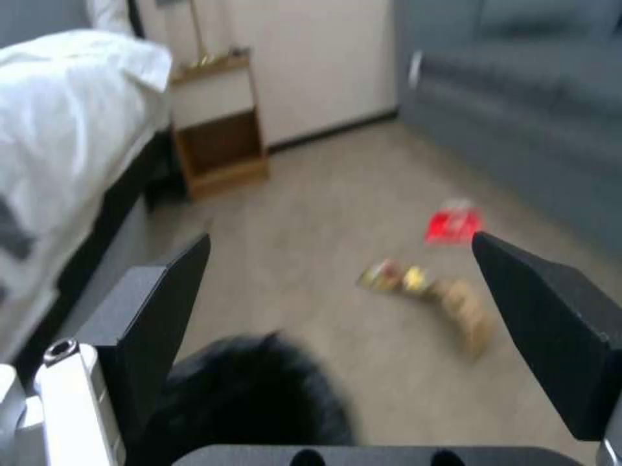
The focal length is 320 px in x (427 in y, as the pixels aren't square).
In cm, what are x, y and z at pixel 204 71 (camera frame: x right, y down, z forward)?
(-47.3, -53.4, 136.5)

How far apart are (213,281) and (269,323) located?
0.286 meters

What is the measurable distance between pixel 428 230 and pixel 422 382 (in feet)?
1.383

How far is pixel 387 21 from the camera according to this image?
1.768 m

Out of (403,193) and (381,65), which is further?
(381,65)

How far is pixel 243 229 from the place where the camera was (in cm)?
125.3

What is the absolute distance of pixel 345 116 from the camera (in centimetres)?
189.6

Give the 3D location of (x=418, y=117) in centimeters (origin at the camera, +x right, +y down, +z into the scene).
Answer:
(53.6, -45.8, 163.1)

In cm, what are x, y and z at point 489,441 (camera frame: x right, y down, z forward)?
(29.3, 25.7, 52.6)

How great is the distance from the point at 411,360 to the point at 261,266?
539 millimetres

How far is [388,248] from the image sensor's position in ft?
3.224

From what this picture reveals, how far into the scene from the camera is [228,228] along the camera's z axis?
1.275m

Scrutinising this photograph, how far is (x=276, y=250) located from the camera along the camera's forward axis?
1094mm

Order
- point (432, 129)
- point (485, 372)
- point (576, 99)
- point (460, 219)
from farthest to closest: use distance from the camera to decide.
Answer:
1. point (432, 129)
2. point (460, 219)
3. point (576, 99)
4. point (485, 372)

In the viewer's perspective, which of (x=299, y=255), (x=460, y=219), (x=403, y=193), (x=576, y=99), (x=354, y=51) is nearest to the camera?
(x=576, y=99)

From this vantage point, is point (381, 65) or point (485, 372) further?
point (381, 65)

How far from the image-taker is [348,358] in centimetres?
70.5

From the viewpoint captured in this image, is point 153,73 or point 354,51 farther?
point 354,51

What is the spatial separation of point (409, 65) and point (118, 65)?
48.81 inches

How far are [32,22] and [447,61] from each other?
1540mm

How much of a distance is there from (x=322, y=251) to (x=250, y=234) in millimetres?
329

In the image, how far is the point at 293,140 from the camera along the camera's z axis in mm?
1884

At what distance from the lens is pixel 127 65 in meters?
1.084
